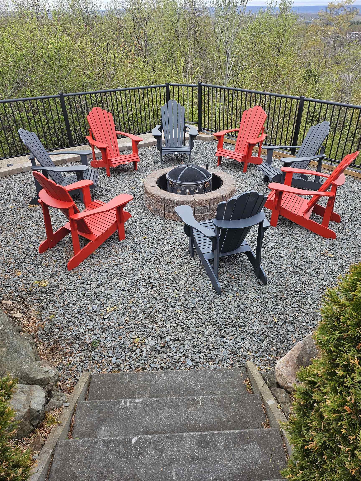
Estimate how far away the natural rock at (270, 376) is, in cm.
238.8
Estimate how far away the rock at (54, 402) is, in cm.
212.9
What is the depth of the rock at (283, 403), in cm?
213.7
